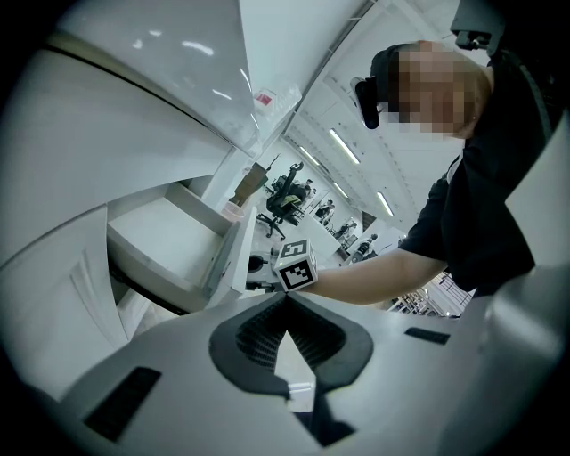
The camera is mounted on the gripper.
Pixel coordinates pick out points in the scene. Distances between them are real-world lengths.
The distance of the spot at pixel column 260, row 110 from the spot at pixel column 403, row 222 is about 6.2 meters.
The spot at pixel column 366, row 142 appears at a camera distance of 2.7 meters.
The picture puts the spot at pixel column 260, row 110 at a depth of 0.7 meters.
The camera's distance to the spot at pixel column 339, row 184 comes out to 5.4 meters.
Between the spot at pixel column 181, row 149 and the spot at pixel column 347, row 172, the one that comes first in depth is the spot at pixel column 181, row 149.
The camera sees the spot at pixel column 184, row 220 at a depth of 0.3 meters.
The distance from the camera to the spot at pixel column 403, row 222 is 4.4 meters.
